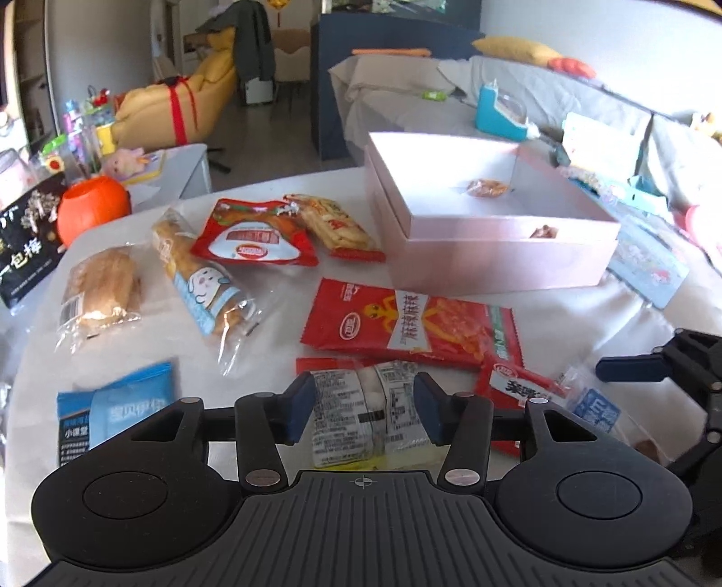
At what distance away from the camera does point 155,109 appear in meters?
1.20

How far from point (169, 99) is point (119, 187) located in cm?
118.4

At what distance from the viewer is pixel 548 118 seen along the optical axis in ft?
3.41

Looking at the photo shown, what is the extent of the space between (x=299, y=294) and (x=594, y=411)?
0.702ft

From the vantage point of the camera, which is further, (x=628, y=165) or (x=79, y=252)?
(x=628, y=165)

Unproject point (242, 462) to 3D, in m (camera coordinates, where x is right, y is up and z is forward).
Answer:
(-0.026, -0.036, 0.065)

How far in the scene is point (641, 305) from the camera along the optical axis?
0.24m

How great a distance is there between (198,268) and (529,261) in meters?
0.24

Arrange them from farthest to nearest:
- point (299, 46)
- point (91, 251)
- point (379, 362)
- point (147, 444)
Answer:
point (299, 46), point (91, 251), point (379, 362), point (147, 444)

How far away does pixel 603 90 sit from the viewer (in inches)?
30.51

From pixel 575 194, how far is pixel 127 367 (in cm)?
40.7

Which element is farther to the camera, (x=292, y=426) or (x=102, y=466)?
(x=292, y=426)

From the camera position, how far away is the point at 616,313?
9.23 inches

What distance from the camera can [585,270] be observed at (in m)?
0.25

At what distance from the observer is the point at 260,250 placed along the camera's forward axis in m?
0.24

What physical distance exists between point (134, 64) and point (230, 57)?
3.05 meters

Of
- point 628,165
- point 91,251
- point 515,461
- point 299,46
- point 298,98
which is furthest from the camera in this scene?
point 298,98

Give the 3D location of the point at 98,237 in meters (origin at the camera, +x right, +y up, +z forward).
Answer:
(-0.307, 0.069, 0.301)

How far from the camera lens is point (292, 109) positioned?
294.8cm

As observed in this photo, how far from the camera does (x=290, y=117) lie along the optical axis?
2.72 meters

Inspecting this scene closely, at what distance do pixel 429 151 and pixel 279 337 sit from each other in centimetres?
28.1

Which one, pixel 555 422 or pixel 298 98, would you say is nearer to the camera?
pixel 555 422

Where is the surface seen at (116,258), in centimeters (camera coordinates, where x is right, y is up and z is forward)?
(-19.5, 3.1, 21.5)
